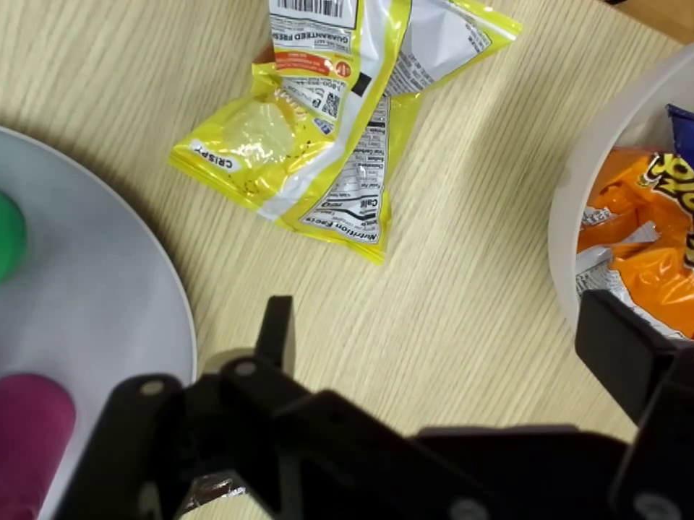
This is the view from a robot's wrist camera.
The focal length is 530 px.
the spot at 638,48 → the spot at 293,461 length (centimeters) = 31
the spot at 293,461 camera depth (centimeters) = 10
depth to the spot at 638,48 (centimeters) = 30
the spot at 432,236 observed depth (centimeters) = 33
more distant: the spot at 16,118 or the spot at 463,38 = spot at 16,118
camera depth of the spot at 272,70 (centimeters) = 26
